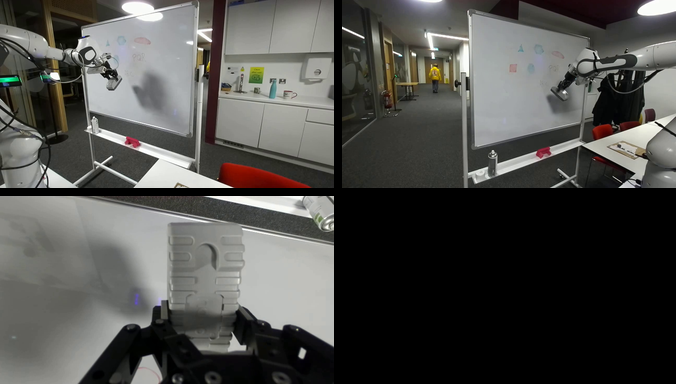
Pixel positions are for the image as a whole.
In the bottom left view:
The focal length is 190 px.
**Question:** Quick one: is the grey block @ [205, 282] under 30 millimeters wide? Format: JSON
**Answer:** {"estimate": false}

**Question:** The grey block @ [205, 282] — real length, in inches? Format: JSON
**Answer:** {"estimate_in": 3.8}

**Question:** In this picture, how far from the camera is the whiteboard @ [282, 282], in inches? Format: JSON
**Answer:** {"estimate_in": 22.0}

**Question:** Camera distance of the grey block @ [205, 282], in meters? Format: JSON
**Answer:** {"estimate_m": 0.139}

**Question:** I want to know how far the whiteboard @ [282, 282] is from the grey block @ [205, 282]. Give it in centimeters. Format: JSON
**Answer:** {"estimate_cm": 52.1}

